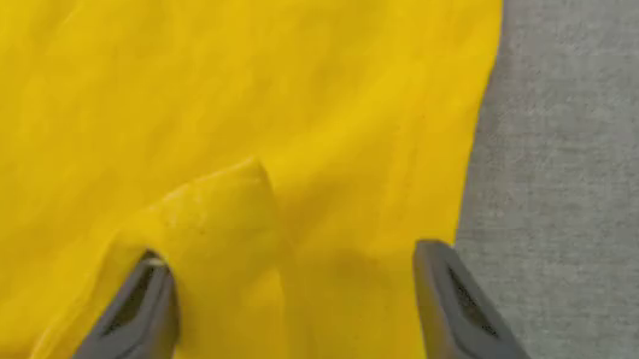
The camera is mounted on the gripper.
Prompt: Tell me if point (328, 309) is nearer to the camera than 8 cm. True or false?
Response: False.

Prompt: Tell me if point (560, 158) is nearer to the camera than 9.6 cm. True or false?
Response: False.

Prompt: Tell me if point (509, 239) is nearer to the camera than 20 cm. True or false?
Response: True.

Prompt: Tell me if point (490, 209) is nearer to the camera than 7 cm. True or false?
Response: False.

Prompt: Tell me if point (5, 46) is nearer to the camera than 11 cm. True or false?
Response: False.

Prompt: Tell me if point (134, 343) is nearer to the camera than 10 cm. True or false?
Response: True.

